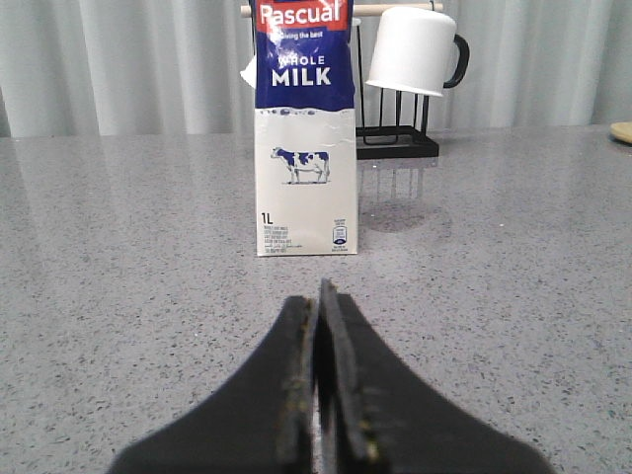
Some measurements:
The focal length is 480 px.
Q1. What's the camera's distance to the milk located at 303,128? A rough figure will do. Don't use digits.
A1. Twelve inches.

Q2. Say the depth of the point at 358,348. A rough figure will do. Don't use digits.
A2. Four inches.

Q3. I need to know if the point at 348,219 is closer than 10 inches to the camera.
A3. No.

